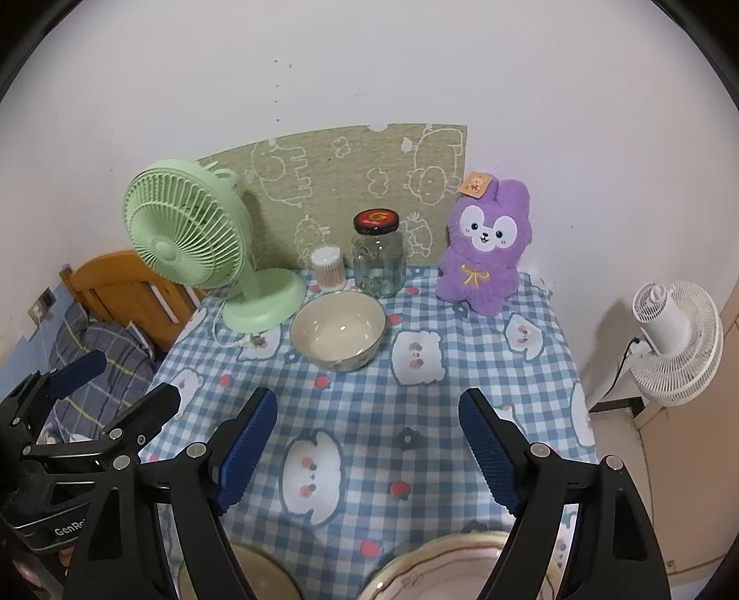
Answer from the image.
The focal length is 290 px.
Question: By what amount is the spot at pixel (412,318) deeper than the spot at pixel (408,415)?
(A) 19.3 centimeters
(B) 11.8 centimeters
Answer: B

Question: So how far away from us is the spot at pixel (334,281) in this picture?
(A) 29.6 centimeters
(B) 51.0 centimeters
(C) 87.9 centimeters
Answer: B

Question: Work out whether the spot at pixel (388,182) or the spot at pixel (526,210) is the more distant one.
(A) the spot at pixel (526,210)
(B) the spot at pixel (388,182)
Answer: B

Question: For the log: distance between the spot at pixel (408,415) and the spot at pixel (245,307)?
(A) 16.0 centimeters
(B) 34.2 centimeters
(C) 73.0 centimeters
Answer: B

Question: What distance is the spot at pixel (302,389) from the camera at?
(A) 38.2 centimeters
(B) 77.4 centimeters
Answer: A

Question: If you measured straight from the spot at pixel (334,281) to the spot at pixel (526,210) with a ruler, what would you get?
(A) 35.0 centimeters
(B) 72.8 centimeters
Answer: A

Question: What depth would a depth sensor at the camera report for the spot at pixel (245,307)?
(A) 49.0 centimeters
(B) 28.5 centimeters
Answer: A

